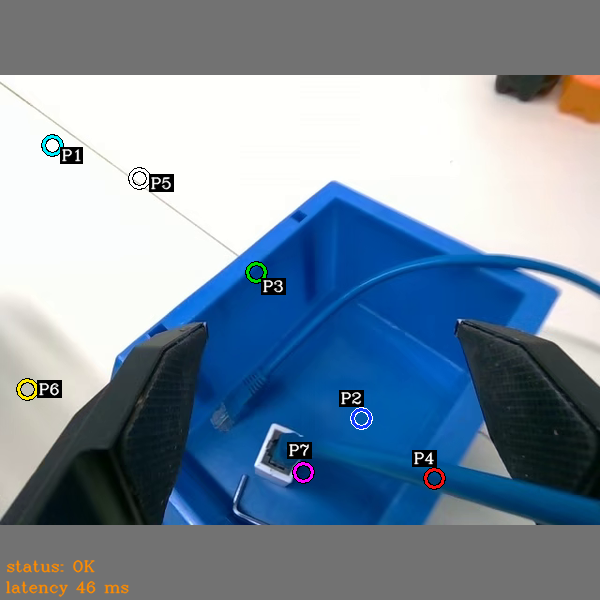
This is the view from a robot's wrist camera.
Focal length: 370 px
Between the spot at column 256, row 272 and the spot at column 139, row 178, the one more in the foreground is the spot at column 256, row 272.
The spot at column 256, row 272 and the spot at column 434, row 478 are 126 millimetres apart.
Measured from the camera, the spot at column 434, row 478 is 63 millimetres away.
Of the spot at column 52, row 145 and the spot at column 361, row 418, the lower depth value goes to the spot at column 361, row 418.
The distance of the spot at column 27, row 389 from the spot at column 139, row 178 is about 216 millimetres.
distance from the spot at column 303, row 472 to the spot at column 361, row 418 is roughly 42 millimetres
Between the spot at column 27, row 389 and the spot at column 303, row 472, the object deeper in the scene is the spot at column 27, row 389.
